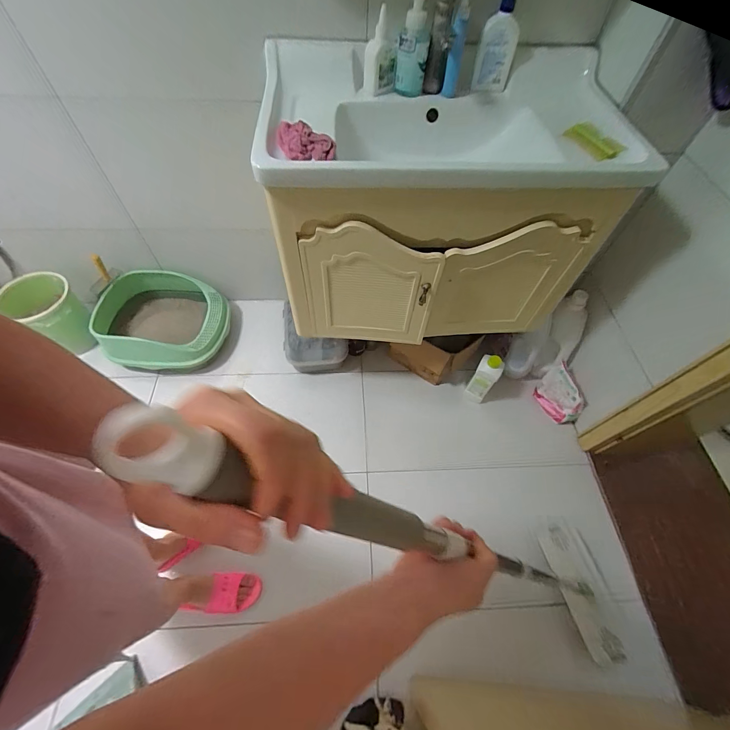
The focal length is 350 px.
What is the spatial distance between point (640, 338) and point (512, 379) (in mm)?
419

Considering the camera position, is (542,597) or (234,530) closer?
(234,530)

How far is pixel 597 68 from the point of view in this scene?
0.795 metres

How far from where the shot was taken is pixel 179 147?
3.440 feet

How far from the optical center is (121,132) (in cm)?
102.5

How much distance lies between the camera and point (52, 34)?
0.878 m

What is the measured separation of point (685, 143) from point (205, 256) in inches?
59.12

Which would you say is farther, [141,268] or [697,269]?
[141,268]

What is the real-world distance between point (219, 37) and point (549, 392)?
142.3 centimetres

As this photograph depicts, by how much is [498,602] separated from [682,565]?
0.590 meters

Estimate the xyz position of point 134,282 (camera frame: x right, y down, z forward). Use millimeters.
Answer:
(-987, -351, 1482)

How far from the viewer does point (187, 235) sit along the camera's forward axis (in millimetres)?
1313

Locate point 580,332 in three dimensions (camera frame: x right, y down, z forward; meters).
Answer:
(0.739, -0.112, 1.188)

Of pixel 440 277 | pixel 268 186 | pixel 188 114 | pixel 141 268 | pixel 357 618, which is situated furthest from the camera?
pixel 141 268

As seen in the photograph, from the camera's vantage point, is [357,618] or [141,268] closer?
[357,618]

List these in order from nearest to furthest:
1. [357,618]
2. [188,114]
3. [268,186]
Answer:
[357,618]
[268,186]
[188,114]

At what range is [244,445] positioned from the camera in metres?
0.163

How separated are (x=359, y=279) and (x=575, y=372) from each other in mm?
910

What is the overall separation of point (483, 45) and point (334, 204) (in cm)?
50.3

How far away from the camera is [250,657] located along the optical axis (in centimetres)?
24.1

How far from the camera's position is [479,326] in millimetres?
1064

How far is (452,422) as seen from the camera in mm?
1333

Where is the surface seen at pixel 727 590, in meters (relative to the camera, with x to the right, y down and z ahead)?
(1.041, 0.647, 0.995)
